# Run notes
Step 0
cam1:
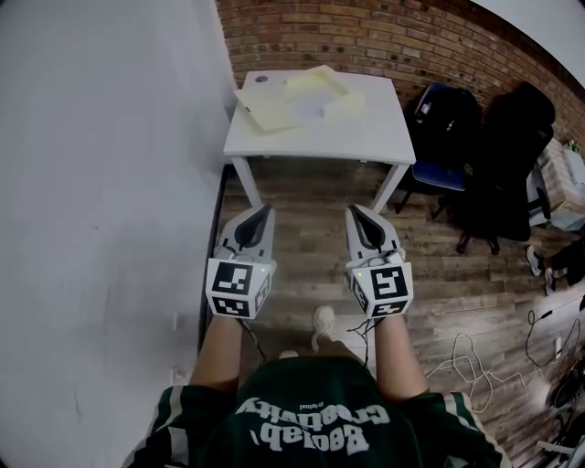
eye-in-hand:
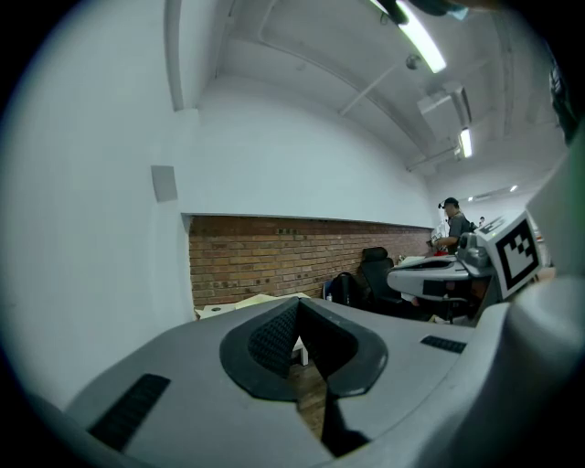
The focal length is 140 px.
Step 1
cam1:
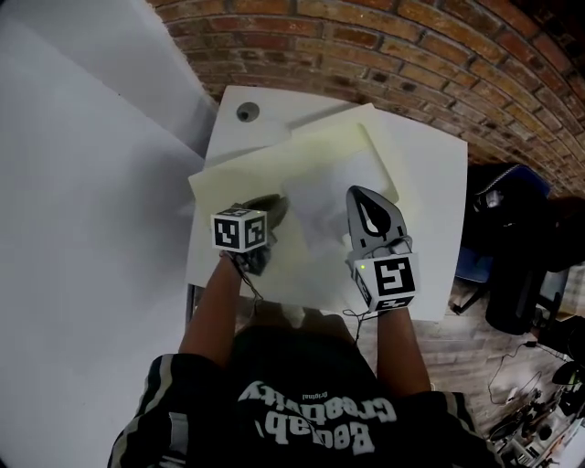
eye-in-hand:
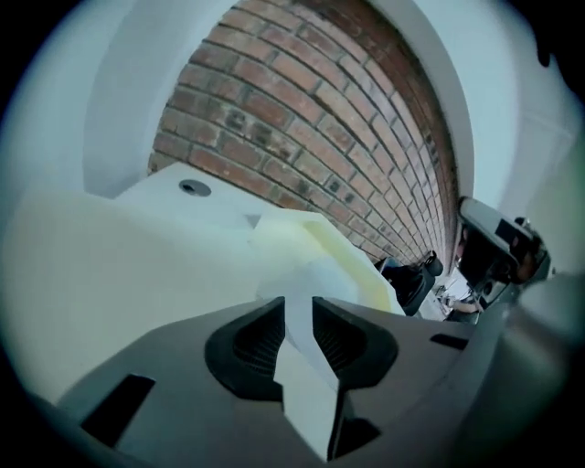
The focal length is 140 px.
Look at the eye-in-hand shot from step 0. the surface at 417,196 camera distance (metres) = 2.58
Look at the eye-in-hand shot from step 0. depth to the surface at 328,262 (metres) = 1.37
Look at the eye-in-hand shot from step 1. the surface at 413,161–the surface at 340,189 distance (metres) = 0.34
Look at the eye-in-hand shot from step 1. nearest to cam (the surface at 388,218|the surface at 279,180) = surface at 279,180
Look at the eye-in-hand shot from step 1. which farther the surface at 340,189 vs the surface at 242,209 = surface at 340,189
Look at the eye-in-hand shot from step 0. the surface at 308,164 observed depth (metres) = 1.24
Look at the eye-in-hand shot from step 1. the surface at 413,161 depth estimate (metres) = 0.40
